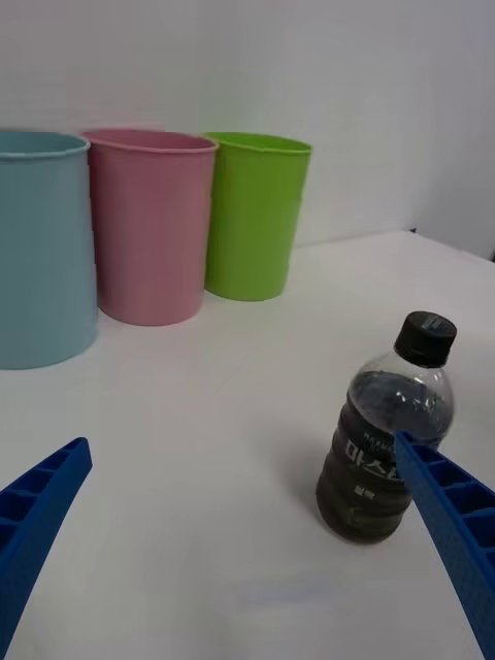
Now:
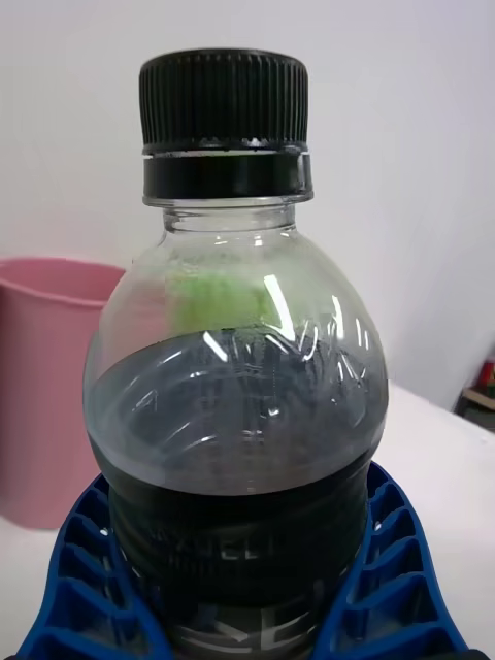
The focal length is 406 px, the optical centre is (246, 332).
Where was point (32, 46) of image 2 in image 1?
out of view
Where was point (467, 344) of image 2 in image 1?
out of view
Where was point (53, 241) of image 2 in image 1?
[115, 113]
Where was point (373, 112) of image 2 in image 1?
out of view
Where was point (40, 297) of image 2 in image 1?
[123, 149]
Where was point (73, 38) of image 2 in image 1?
out of view
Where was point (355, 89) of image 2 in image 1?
out of view
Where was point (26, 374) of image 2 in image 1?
[119, 211]
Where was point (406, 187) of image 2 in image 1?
[431, 22]
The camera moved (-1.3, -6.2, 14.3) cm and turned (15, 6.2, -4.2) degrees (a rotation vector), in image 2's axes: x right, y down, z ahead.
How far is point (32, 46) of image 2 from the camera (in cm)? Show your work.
Match in image 1: out of view, so can't triangulate
Depth by eye ~ 34.9 cm
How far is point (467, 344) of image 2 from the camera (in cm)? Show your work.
Match in image 1: out of view, so can't triangulate
Depth by eye ~ 127.3 cm
